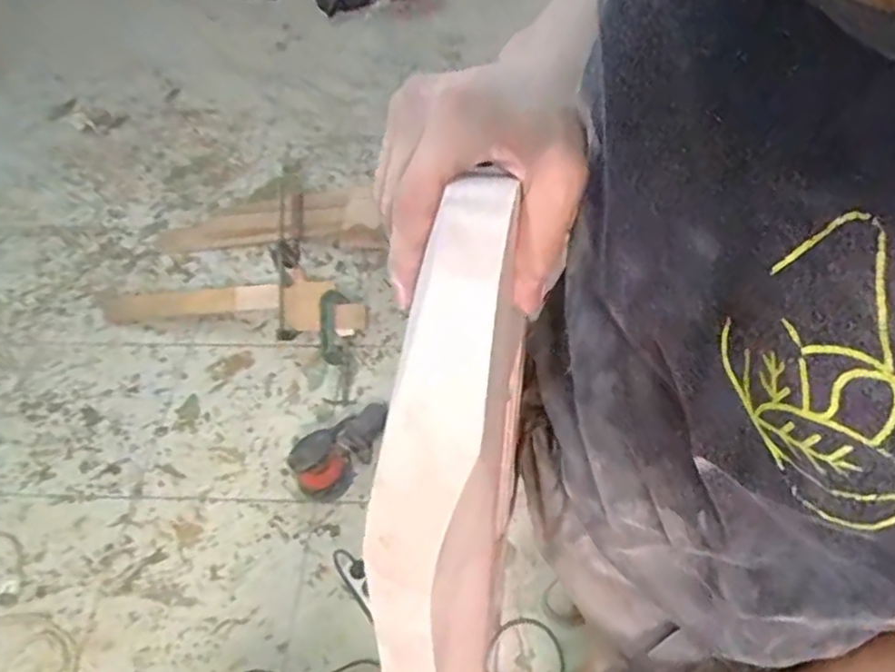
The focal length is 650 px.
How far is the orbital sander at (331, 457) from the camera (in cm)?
140.7
